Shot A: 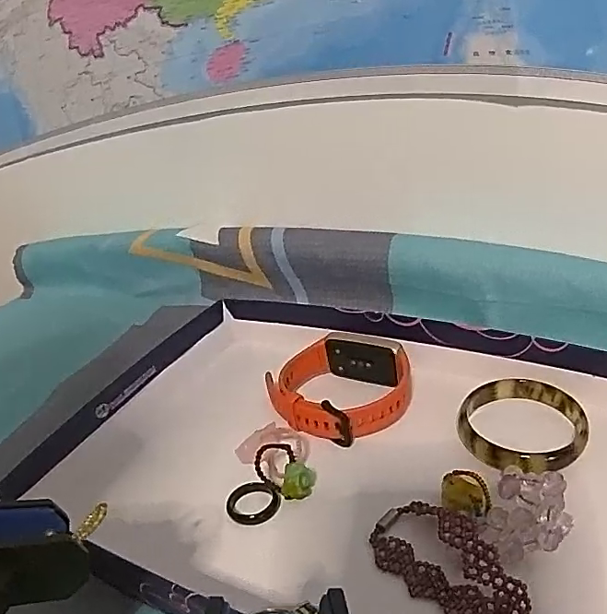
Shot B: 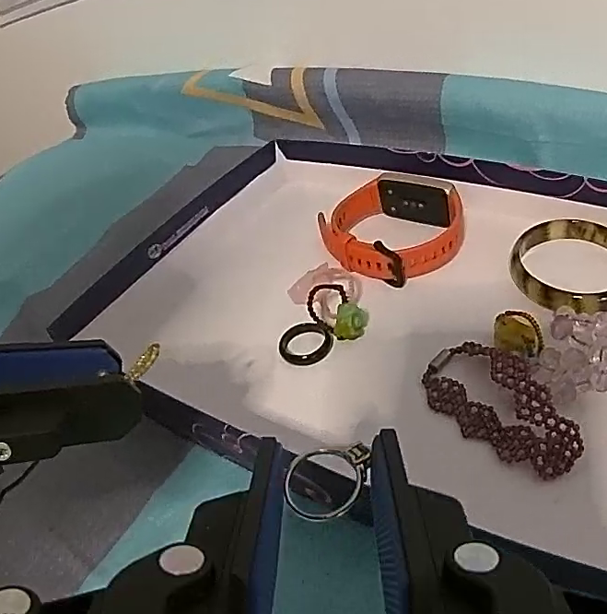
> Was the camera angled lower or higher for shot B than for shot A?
lower
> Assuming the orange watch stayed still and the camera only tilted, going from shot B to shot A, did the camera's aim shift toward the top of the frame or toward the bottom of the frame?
toward the top of the frame
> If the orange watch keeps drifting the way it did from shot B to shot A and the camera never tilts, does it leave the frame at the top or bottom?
bottom
